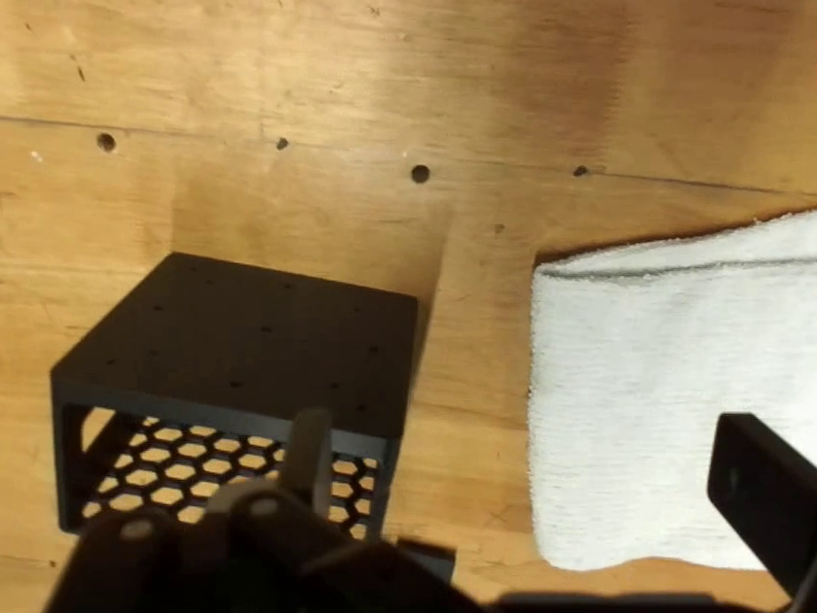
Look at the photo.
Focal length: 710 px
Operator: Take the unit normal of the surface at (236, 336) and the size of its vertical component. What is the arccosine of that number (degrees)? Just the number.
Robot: 90
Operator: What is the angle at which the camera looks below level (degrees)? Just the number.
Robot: 66
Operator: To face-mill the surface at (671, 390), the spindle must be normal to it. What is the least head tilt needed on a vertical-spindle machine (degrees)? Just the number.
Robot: 3
